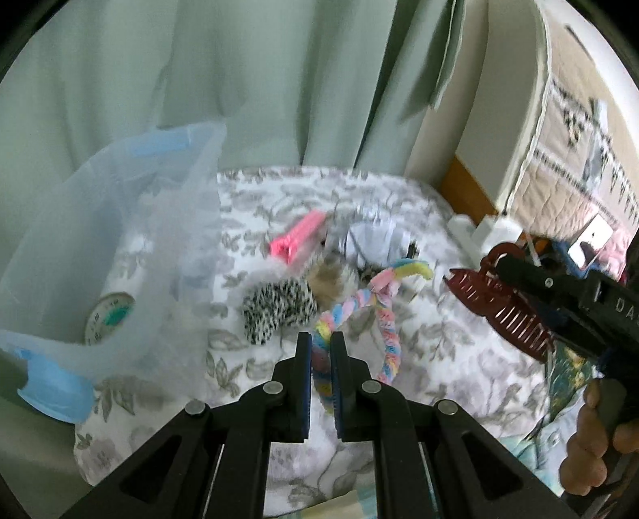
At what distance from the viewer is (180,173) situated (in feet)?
0.99

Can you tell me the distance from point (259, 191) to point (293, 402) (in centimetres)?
42.4

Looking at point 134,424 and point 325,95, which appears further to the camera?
point 325,95

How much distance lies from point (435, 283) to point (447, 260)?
65 millimetres

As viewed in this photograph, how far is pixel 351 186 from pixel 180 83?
1.291 feet

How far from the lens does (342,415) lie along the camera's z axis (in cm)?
6.7

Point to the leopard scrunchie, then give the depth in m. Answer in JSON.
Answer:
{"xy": [278, 311], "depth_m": 0.231}

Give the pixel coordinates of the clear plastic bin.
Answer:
[128, 248]

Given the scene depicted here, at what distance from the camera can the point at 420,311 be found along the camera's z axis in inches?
11.85

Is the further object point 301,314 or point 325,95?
point 325,95

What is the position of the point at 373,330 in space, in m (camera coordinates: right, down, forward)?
(0.064, 0.083, 0.277)

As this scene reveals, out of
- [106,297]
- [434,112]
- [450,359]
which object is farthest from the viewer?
[434,112]

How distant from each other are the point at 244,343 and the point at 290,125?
0.40m

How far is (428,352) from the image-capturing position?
262mm

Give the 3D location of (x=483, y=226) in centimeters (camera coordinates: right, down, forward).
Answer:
(27.3, -5.9, 34.7)

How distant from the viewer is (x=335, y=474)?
0.540ft

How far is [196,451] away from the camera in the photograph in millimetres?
45

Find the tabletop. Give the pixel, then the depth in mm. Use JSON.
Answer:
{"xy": [432, 362], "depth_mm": 253}

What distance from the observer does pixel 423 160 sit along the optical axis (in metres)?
0.52

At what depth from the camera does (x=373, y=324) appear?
282 mm
